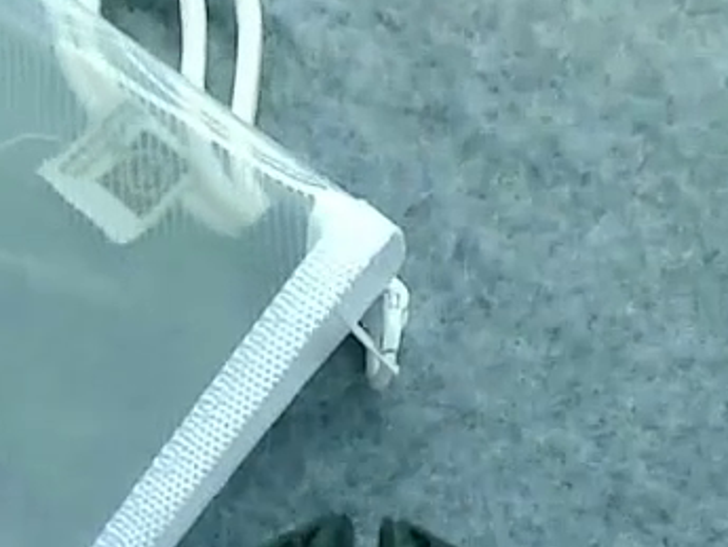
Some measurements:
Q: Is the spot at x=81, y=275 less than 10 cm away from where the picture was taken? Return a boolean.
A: False
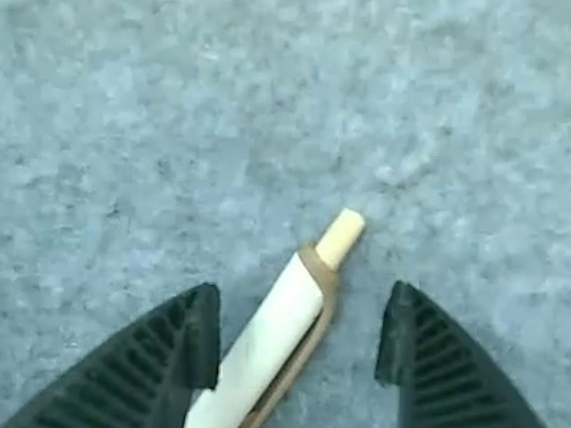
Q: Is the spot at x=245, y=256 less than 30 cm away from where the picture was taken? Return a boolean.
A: True
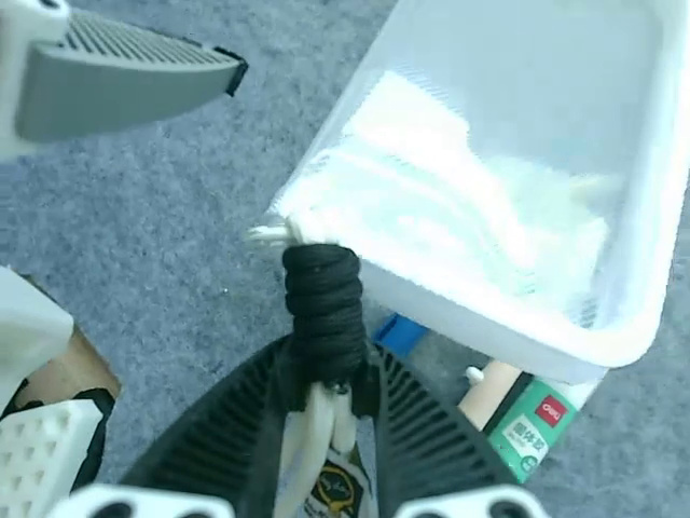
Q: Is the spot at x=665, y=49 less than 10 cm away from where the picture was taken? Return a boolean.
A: False
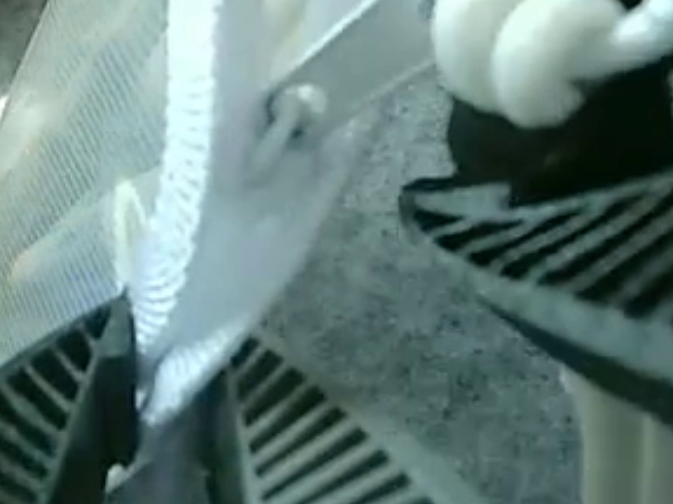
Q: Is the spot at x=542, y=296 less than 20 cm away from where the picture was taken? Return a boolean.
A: True
